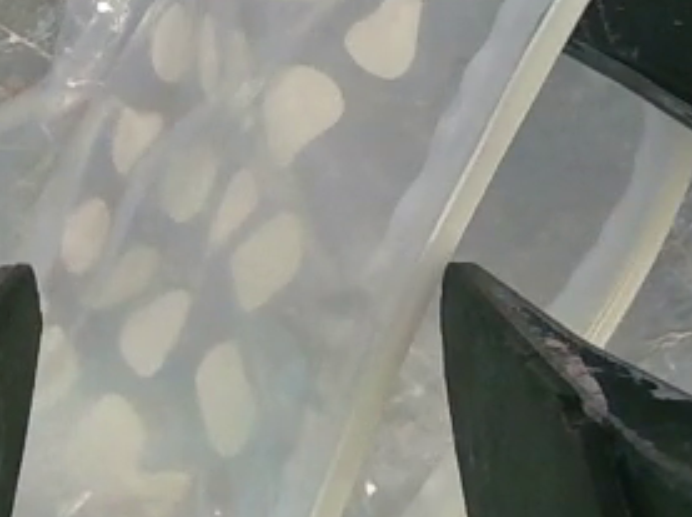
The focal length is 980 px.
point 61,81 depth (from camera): 0.37 metres.
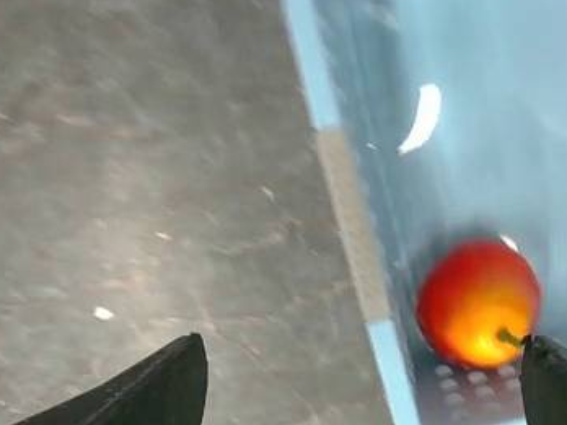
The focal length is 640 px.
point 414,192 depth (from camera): 0.33 metres.
